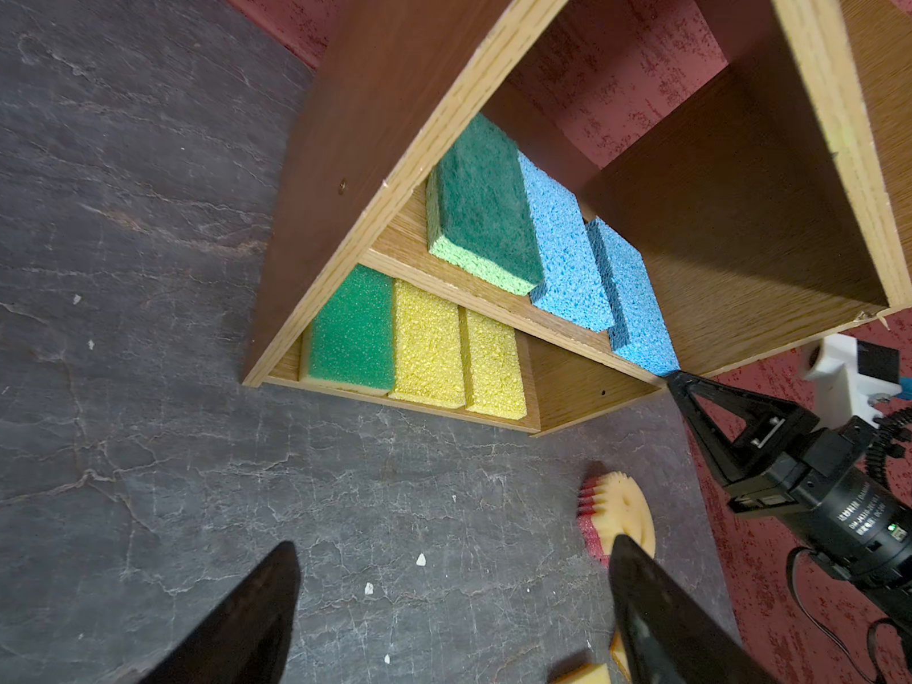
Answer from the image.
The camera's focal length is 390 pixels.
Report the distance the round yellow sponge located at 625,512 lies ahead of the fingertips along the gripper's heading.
Around 25.6 cm.
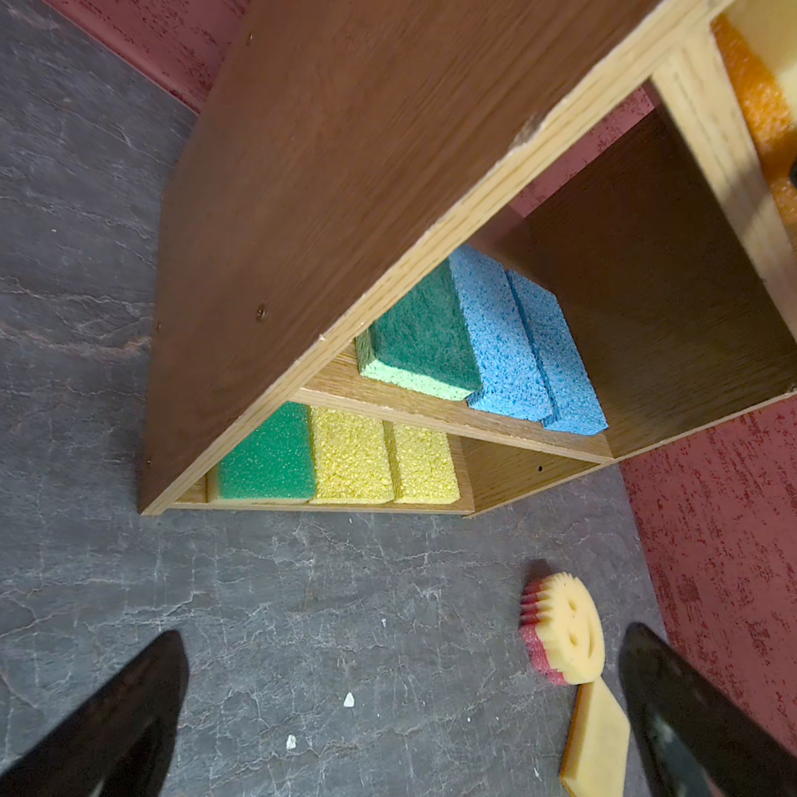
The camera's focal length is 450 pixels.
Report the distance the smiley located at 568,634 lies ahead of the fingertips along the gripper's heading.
Around 24.9 cm.
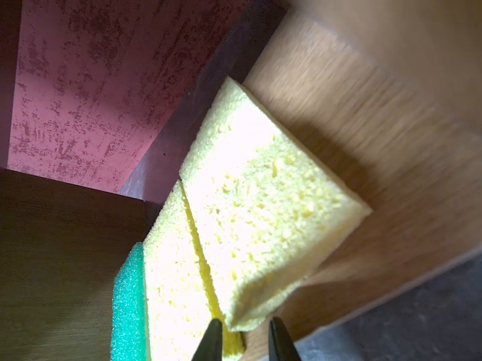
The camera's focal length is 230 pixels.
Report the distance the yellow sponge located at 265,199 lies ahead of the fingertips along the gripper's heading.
Around 2.9 cm.
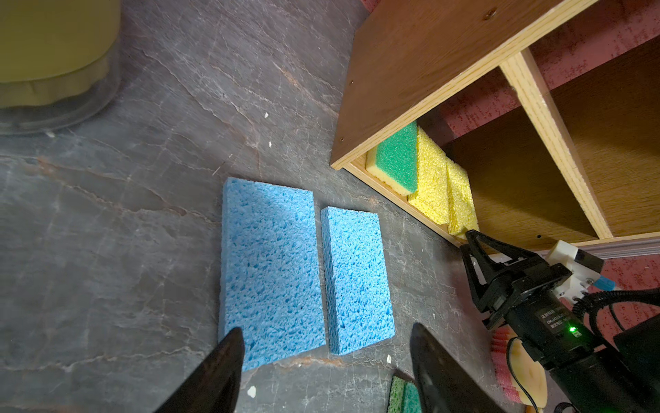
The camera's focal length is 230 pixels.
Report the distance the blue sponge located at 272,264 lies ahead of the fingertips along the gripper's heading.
Around 7.5 cm.
